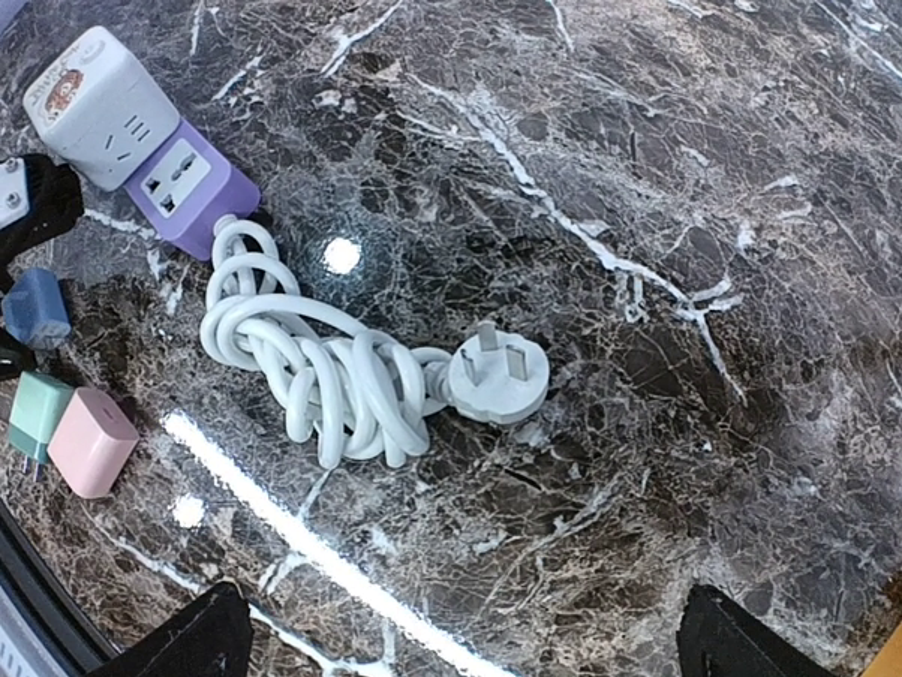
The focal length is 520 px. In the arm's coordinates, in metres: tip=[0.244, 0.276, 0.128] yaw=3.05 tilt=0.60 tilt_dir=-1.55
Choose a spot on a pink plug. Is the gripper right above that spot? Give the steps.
Pink plug: at (95, 441)
Going straight down, the gripper lands at: (491, 524)
Offset right in the image ≈ -0.192 m
Offset up in the image ≈ 0.031 m
Image right, in the arm's axes = (cos(yaw), sin(yaw)) = (cos(3.05), sin(3.05)) = (-0.996, 0.091)
Image up, in the arm's axes = (-sin(yaw), cos(yaw)) = (-0.091, -0.996)
Move = offset right · image right + offset up · image up = -0.192 · (-0.996, 0.091) + 0.031 · (-0.091, -0.996) = (0.188, -0.048) m
Target = tip + move = (0.244, 0.276) + (0.188, -0.048) = (0.432, 0.228) m
Distance to move = √(0.188² + (-0.048)²) = 0.194 m
Lined up (within 0.02 m)? 0.194 ≥ 0.02, so no
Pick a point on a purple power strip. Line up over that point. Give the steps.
Purple power strip: at (188, 186)
Going straight down, the gripper lands at: (491, 524)
Offset right in the image ≈ -0.142 m
Offset up in the image ≈ 0.153 m
Image right, in the arm's axes = (cos(yaw), sin(yaw)) = (cos(3.05), sin(3.05)) = (-0.996, 0.091)
Image up, in the arm's axes = (-sin(yaw), cos(yaw)) = (-0.091, -0.996)
Move = offset right · image right + offset up · image up = -0.142 · (-0.996, 0.091) + 0.153 · (-0.091, -0.996) = (0.128, -0.165) m
Target = tip + move = (0.244, 0.276) + (0.128, -0.165) = (0.372, 0.111) m
Distance to move = √(0.128² + (-0.165)²) = 0.209 m
Lined up to begin with (within 0.02 m)? 0.209 ≥ 0.02, so no
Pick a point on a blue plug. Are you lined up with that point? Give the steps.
Blue plug: at (35, 310)
Going straight down, the gripper lands at: (491, 524)
Offset right in the image ≈ -0.257 m
Offset up in the image ≈ 0.101 m
Image right, in the arm's axes = (cos(yaw), sin(yaw)) = (cos(3.05), sin(3.05)) = (-0.996, 0.091)
Image up, in the arm's axes = (-sin(yaw), cos(yaw)) = (-0.091, -0.996)
Move = offset right · image right + offset up · image up = -0.257 · (-0.996, 0.091) + 0.101 · (-0.091, -0.996) = (0.247, -0.124) m
Target = tip + move = (0.244, 0.276) + (0.247, -0.124) = (0.491, 0.152) m
Distance to move = √(0.247² + (-0.124)²) = 0.276 m
Lined up (within 0.02 m)? 0.276 ≥ 0.02, so no
